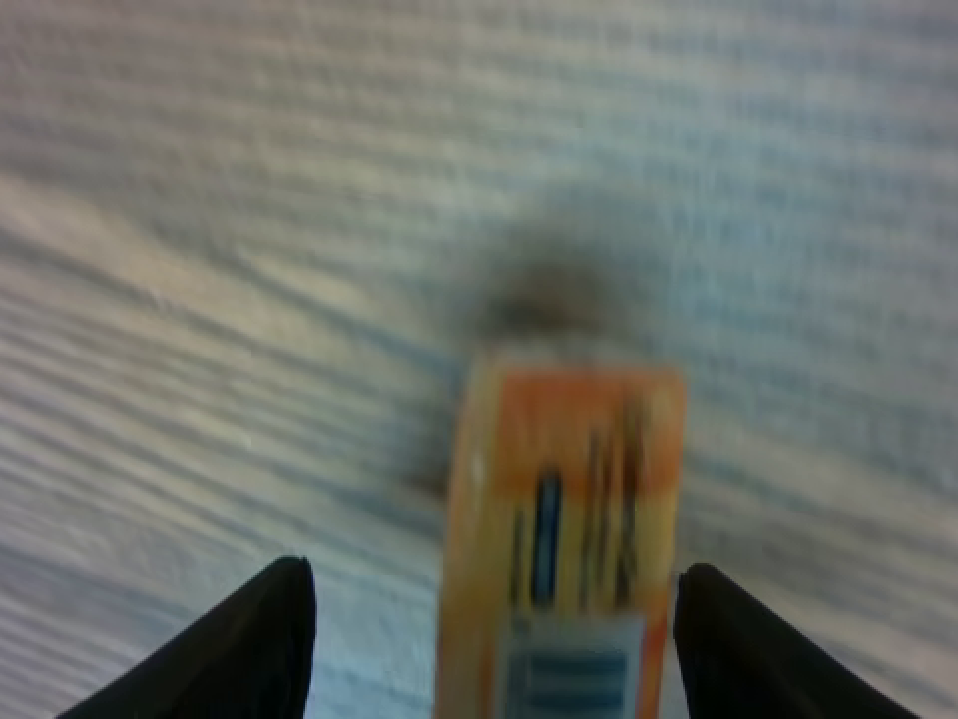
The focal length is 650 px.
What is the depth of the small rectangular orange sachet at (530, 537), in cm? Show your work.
Real size ≈ 2.6 cm
Edges: (447, 532), (672, 548)
Size in pixels = sqrt((672 - 447)^2 + (548 - 532)^2) = 226 px
Depth = focal length * real size / size in pixels = 650 * 2.6 / 226 = 7.5 cm
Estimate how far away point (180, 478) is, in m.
0.129
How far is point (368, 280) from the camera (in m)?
0.124
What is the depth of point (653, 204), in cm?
11.8
